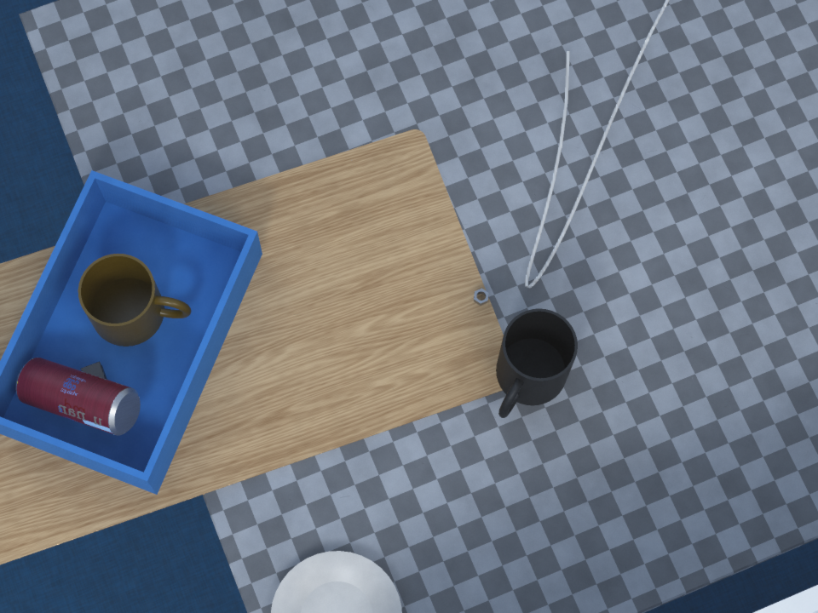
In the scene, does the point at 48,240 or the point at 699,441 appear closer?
the point at 699,441

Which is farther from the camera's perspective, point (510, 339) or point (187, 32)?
point (187, 32)

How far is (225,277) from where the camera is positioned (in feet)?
6.074

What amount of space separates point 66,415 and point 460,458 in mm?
432

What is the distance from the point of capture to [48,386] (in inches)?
68.71

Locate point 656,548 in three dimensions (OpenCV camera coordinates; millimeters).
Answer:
(270, 264, 1769)

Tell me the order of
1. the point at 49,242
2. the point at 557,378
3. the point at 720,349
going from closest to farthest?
the point at 557,378, the point at 720,349, the point at 49,242

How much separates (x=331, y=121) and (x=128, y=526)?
863 mm

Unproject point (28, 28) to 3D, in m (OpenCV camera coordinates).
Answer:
(-0.456, -0.334, 1.949)

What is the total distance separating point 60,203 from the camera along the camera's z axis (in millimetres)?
2642

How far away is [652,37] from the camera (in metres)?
1.955

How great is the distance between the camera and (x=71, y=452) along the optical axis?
172.1 cm

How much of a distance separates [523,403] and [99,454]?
47.2 cm

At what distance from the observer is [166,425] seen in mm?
1725

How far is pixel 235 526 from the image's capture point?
1.771 meters

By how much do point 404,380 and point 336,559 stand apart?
8.50 inches

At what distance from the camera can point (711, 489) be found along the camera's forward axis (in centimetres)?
178.9
